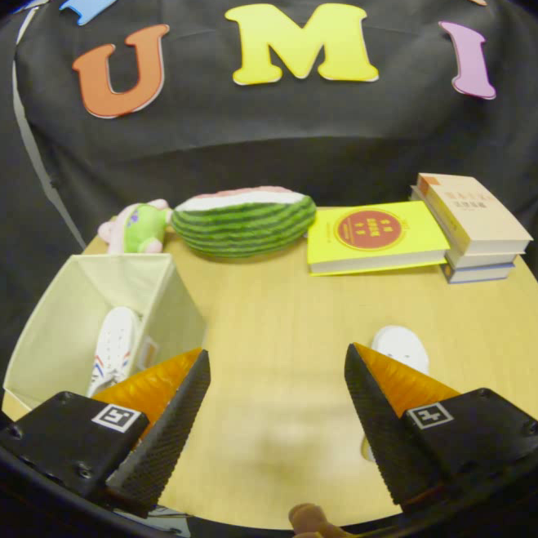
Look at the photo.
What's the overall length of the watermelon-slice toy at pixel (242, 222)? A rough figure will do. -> 281 millimetres.
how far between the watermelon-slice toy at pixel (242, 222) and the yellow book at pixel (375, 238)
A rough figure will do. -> 252 millimetres.
